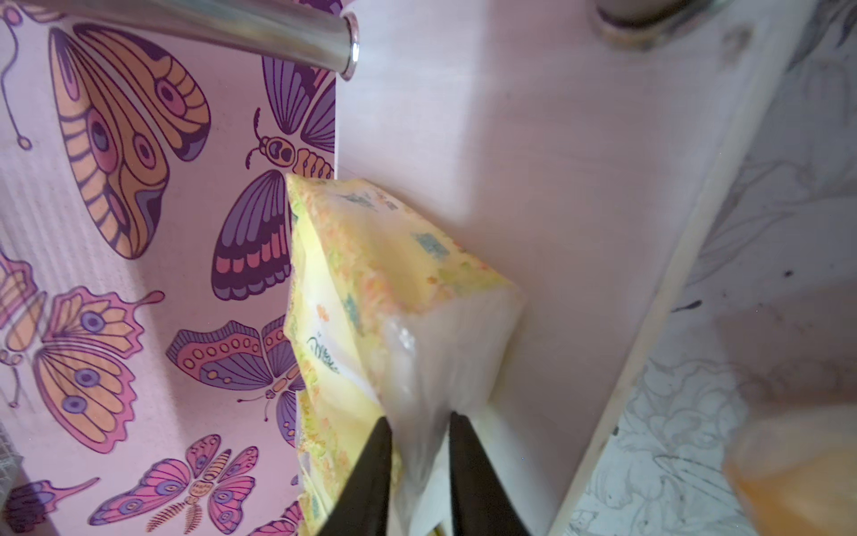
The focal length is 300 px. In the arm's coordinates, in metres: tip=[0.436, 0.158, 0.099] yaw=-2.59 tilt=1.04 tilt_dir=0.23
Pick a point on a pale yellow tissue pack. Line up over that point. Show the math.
Pale yellow tissue pack: pixel (394, 278)
Going straight down, the gripper lands at: (485, 405)
Offset right in the picture ≈ -0.003 m
Offset up in the picture ≈ 0.048 m
Picture right, in the arm's axes = (cos(yaw), sin(yaw)) = (cos(-2.59), sin(-2.59)) = (-0.852, -0.524)
Picture up, in the arm's axes = (-sin(yaw), cos(yaw)) = (0.524, -0.852)
Move = offset right × picture right + offset up × picture up = -0.003 × (-0.852, -0.524) + 0.048 × (0.524, -0.852) = (0.028, -0.039) m
Target = tip + move = (0.436, 0.158) + (0.028, -0.039) = (0.464, 0.119) m
Length of the move = √(0.028² + (-0.039)²) = 0.048 m
Lined up already (within 0.02 m)? 0.048 ≥ 0.02, so no
